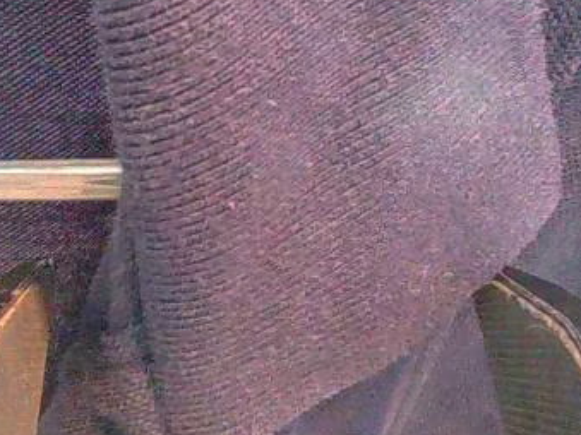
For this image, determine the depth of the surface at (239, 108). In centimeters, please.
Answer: That's 7.1 centimeters.
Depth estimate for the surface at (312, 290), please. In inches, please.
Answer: Maybe 3.5 inches.
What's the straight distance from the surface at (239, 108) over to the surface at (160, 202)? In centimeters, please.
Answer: approx 1.3 centimeters
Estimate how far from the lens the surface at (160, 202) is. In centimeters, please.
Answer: The surface at (160, 202) sits about 6.9 centimeters away.
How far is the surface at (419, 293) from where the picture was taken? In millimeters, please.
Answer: That's 99 millimeters.
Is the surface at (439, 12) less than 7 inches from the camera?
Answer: Yes.
